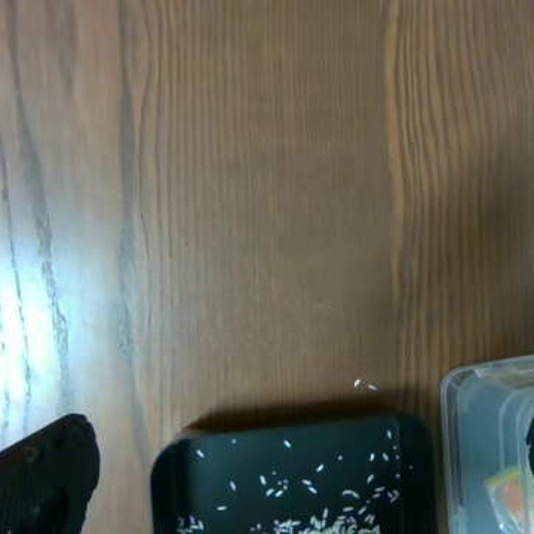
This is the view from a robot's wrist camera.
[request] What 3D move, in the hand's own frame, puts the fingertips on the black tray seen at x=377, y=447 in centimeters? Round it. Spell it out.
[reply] Right by five centimetres, then down by twenty-one centimetres, then forward by twenty centimetres
